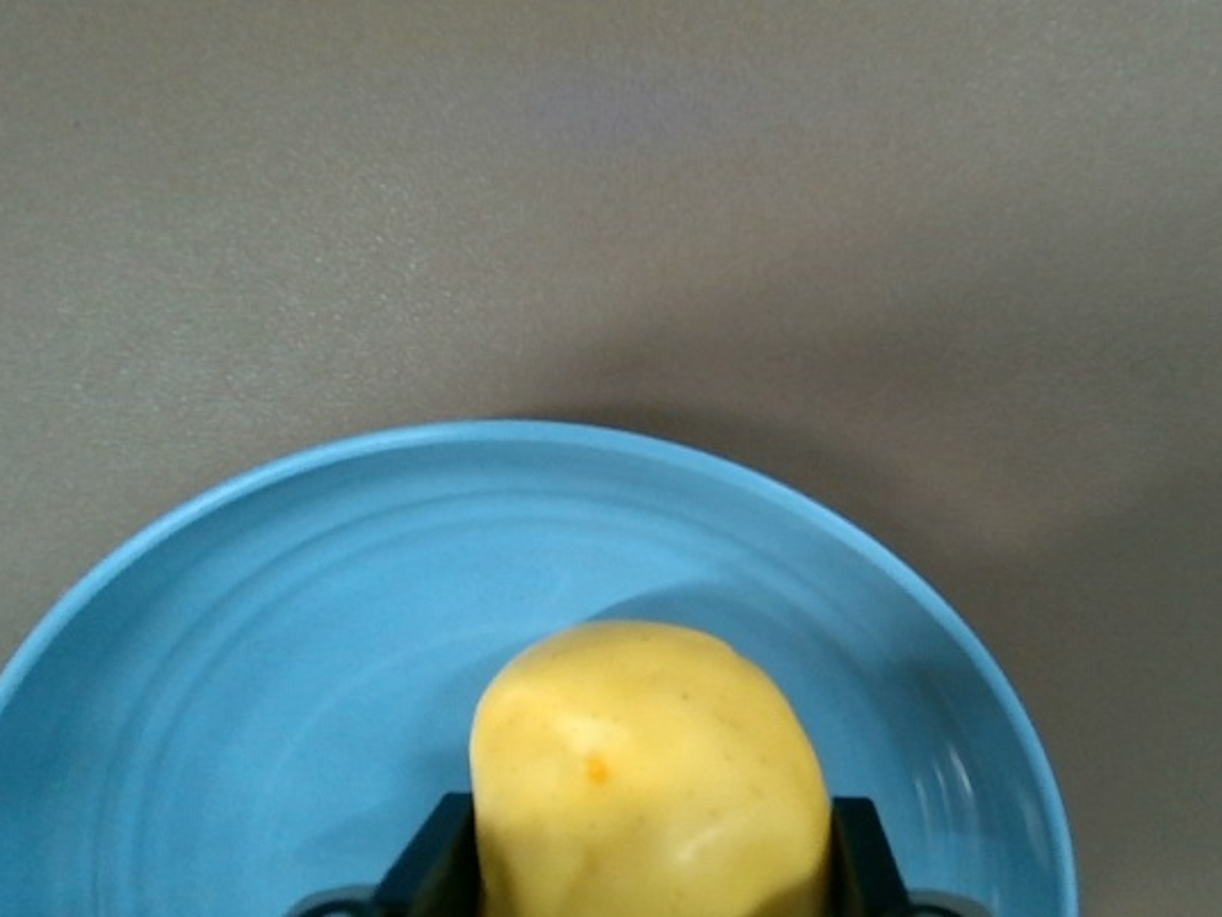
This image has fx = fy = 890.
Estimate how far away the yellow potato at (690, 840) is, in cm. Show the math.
True size ≈ 5.5 cm
Opposite edges: (477, 840), (828, 840)
Size in the image = 828 - 477 = 351 px
Depth = focal length * true size / size in the image = 890 * 5.5 / 351 = 13.9 cm
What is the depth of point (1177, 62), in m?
0.153
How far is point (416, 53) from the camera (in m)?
0.147
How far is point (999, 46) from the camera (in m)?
0.152
